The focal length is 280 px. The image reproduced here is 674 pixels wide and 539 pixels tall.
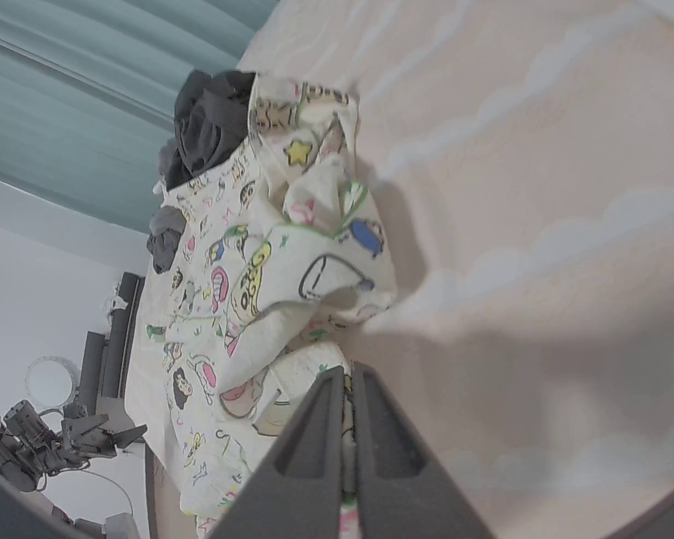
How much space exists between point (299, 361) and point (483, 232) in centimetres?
10.5

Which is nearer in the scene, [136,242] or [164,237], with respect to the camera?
[164,237]

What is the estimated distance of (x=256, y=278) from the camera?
5.46 inches

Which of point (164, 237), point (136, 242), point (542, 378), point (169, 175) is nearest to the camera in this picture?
point (542, 378)

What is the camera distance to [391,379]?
13.4 centimetres

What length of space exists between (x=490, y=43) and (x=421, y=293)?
0.14m

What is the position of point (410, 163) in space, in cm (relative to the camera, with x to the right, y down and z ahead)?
(4.2, -5.9, 14.7)

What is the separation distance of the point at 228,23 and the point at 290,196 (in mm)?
1522

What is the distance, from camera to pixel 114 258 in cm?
235.5

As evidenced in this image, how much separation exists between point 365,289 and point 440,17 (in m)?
0.19

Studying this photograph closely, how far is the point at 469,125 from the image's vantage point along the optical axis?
0.398 feet

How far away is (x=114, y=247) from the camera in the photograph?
2374 mm

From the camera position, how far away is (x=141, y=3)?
80.9 centimetres

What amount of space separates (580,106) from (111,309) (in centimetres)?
317.9

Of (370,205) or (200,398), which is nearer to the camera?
(370,205)

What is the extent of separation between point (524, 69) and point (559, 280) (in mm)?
99

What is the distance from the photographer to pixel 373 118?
17.8cm

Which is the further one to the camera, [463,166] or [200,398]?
[200,398]

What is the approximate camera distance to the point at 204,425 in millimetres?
266

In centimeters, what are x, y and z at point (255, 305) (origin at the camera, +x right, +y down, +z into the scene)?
(-3.9, 1.8, 13.3)

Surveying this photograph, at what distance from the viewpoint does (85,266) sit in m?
2.13

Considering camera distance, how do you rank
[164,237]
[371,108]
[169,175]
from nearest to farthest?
1. [371,108]
2. [169,175]
3. [164,237]

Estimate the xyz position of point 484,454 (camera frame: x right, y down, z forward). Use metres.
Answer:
(0.054, 0.072, 0.091)
